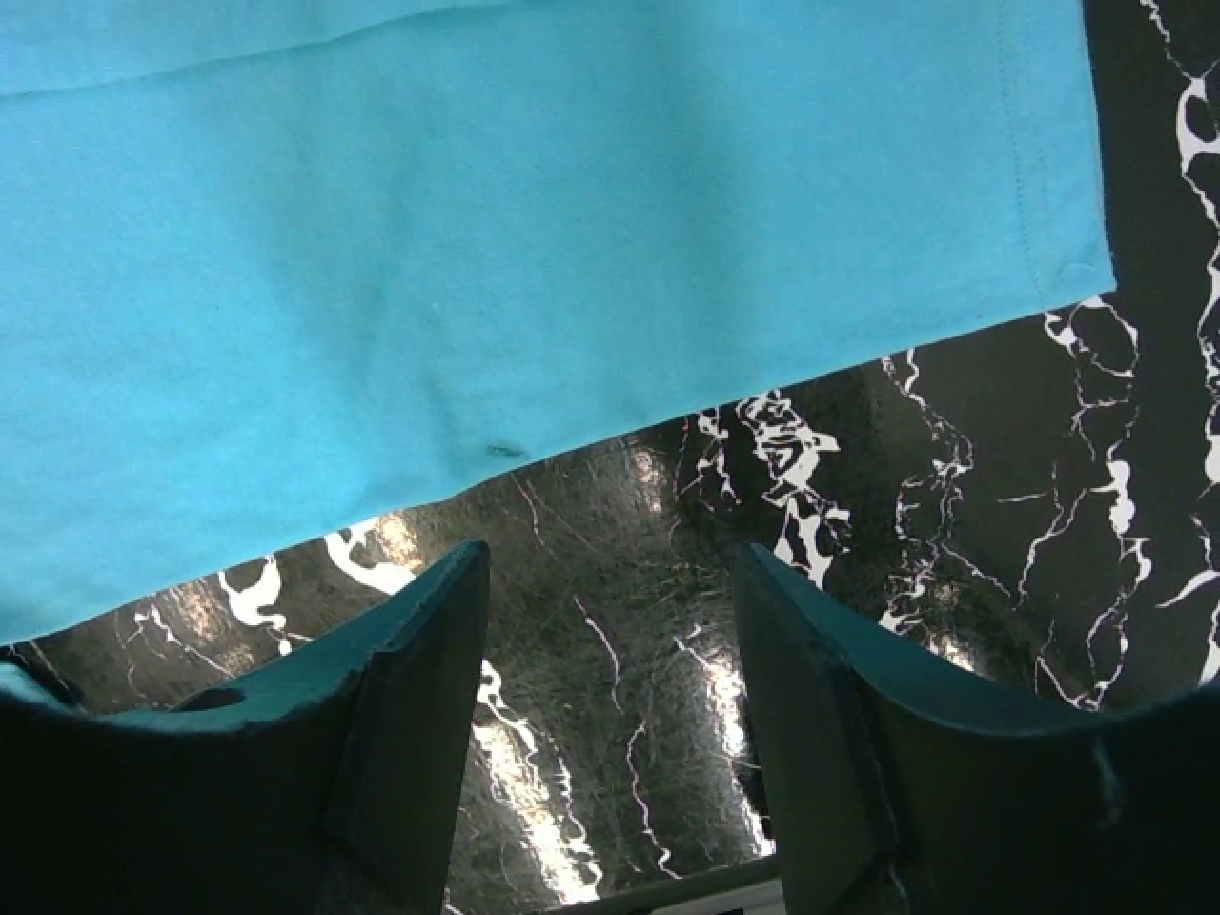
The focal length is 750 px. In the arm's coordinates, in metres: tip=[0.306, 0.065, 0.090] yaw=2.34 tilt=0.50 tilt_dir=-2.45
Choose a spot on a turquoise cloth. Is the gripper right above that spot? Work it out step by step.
Turquoise cloth: at (349, 258)
Going straight down, the gripper lands at: (600, 432)
Error right in the picture ≈ -0.067 m
Error up in the picture ≈ 0.052 m
Picture right, in the arm's axes = (cos(yaw), sin(yaw)) = (cos(2.34), sin(2.34)) = (-0.696, 0.718)
Picture up, in the arm's axes = (-sin(yaw), cos(yaw)) = (-0.718, -0.696)
Move = error right × picture right + error up × picture up = -0.067 × (-0.696, 0.718) + 0.052 × (-0.718, -0.696) = (0.009, -0.084) m
Target = tip + move = (0.306, 0.065) + (0.009, -0.084) = (0.315, -0.019) m
Length of the move = √(0.009² + (-0.084)²) = 0.084 m
Lined up (within 0.02 m)? 0.084 ≥ 0.02, so no
